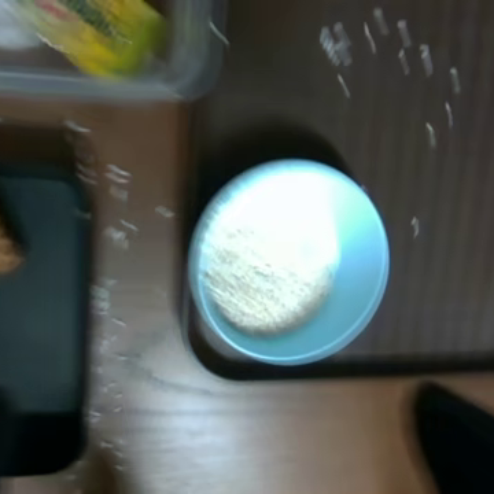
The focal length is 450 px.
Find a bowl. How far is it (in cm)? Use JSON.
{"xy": [336, 323], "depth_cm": 29.0}
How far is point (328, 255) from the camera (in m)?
0.301
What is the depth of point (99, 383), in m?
0.307
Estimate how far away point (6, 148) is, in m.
0.271
